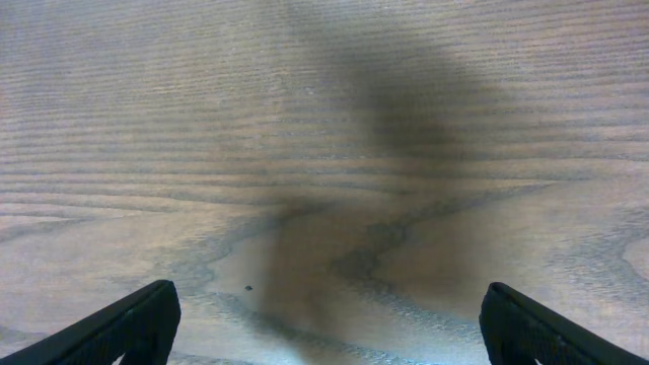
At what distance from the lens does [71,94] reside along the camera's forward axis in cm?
21.9

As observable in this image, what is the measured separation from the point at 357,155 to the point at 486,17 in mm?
109

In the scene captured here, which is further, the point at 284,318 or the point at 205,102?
the point at 205,102

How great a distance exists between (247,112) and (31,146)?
0.490 ft

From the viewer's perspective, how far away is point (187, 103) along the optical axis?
20.3 centimetres

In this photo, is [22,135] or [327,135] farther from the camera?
[22,135]

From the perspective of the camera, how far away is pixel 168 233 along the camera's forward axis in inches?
7.26

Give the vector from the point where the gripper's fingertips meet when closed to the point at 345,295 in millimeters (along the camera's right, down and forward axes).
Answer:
(10, 22, 67)

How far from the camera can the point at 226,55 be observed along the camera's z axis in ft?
0.680

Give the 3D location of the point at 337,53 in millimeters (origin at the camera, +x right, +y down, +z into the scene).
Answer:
(6, -77, 195)

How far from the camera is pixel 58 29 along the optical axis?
0.235 metres

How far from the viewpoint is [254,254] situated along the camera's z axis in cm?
17.4

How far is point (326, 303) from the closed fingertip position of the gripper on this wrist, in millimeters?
72

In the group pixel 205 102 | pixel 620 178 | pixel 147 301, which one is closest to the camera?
pixel 147 301

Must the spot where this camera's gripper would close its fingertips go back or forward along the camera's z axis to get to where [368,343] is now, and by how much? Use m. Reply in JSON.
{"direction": "forward", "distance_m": 0.060}

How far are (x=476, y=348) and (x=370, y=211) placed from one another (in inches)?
3.09

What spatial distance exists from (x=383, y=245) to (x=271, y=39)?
0.142 meters

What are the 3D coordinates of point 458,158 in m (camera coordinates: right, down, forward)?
(0.068, -0.013, 0.169)

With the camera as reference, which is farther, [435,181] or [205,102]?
[205,102]

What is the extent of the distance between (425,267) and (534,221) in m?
0.057

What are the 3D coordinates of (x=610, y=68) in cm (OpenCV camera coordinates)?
(14.6, -5.9, 16.8)

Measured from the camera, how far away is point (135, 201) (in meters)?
0.193

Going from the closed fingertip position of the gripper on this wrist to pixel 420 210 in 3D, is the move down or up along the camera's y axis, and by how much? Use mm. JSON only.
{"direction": "up", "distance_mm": 20}

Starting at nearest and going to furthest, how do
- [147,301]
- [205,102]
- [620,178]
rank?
[147,301], [620,178], [205,102]

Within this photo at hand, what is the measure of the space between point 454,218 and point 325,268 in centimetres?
6.9

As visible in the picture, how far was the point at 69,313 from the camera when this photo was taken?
18.2cm

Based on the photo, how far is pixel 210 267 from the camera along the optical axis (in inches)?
6.94
